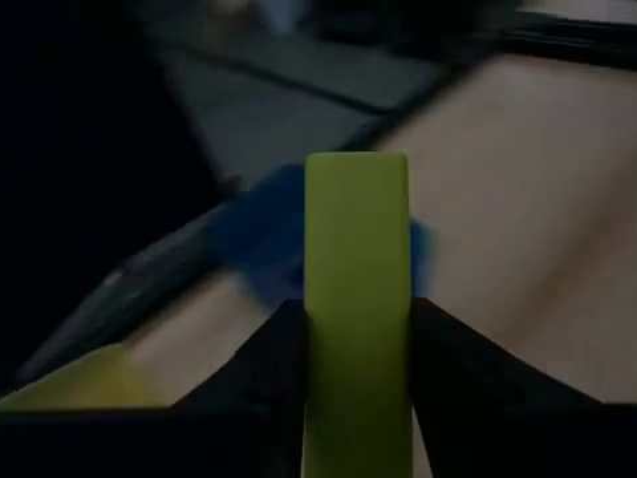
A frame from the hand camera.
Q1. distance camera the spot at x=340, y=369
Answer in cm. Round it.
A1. approx. 10 cm

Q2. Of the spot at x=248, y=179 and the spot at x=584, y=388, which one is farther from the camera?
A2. the spot at x=248, y=179

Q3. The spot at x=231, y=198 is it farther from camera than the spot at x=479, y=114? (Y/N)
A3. Y

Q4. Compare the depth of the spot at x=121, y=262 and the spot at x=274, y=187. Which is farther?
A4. the spot at x=121, y=262

